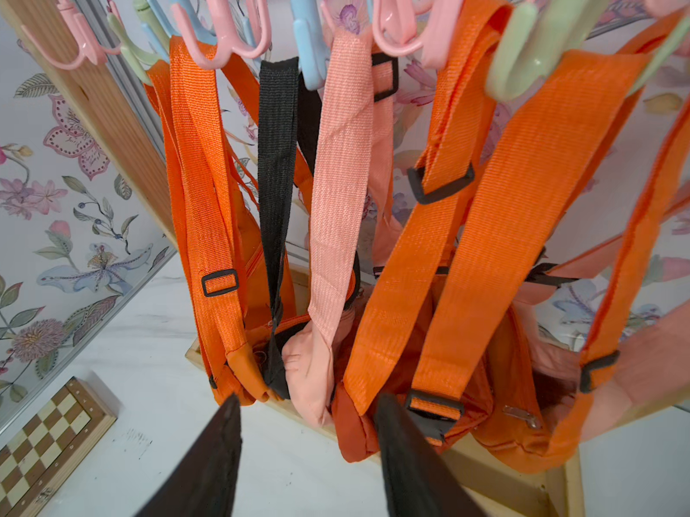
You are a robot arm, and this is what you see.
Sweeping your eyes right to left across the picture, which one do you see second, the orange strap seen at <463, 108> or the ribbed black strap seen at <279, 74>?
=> the ribbed black strap
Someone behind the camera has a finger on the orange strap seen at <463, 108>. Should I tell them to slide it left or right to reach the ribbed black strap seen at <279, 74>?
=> left
